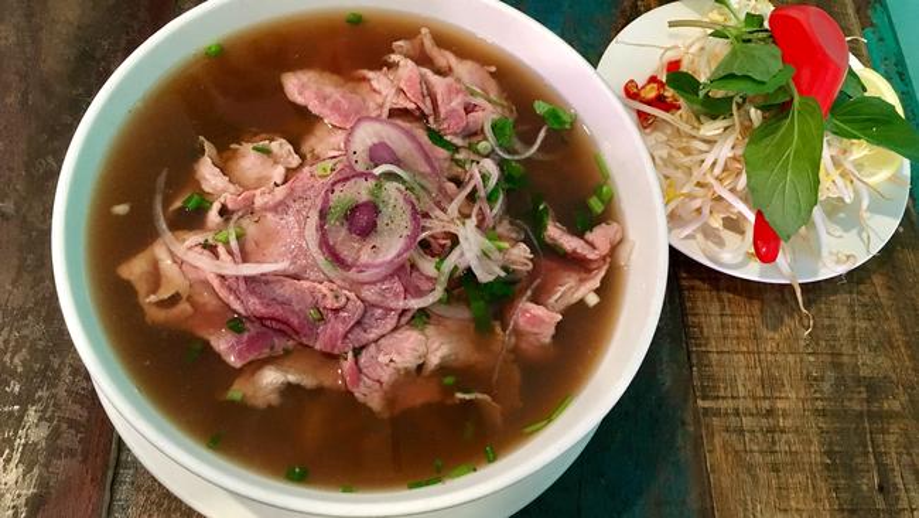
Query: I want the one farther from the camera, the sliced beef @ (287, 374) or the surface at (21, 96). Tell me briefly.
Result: Looks like the surface at (21, 96).
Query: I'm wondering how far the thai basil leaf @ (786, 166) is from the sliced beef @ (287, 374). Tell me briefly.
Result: 224 mm
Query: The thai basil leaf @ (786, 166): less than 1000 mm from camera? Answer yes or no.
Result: Yes
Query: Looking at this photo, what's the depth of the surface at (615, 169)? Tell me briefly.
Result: The surface at (615, 169) sits about 508 mm away.
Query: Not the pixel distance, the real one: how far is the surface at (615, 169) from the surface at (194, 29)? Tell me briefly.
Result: Around 177 mm.
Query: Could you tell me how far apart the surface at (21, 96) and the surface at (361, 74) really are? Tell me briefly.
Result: 157 mm
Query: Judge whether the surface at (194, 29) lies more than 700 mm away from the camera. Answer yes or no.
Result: No
